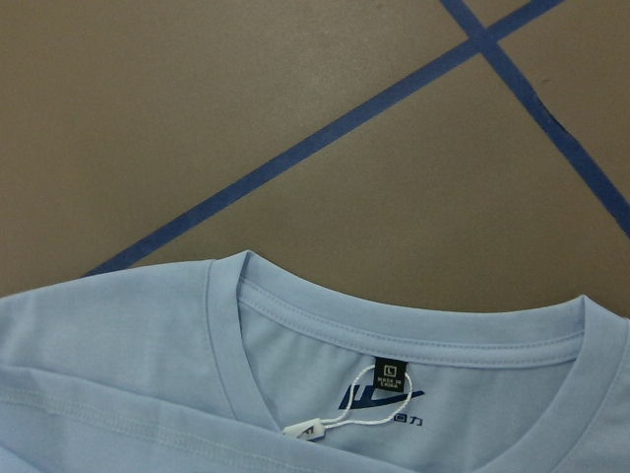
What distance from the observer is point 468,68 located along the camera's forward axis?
24.2cm

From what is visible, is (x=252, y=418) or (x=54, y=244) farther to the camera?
(x=54, y=244)

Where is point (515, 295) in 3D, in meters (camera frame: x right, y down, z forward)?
(0.094, 0.028, 0.214)

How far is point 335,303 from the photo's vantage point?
0.226 m

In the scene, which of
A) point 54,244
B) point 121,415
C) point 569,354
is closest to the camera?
point 569,354

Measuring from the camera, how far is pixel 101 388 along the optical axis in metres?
0.236

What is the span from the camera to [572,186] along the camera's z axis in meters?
0.221

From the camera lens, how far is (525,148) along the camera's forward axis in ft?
0.749

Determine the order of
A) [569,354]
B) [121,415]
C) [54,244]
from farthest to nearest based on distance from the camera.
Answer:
[54,244], [121,415], [569,354]

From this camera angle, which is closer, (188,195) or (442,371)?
(442,371)

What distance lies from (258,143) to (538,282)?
16.0cm

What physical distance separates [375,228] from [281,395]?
3.73 inches

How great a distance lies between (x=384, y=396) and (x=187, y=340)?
103 mm

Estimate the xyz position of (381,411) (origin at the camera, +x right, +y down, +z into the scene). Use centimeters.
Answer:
(3.0, 8.2, 21.2)

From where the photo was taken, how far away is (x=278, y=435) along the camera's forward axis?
0.217 m

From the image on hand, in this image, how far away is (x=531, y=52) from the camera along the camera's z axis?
0.783 ft

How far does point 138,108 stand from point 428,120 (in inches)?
6.61

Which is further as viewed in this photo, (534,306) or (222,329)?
(222,329)

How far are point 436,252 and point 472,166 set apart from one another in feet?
0.159

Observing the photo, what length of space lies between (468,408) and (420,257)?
0.072 meters

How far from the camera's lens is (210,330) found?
0.233 metres

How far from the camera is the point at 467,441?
0.667 feet

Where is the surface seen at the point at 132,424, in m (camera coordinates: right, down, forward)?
(-0.093, 0.095, 0.229)
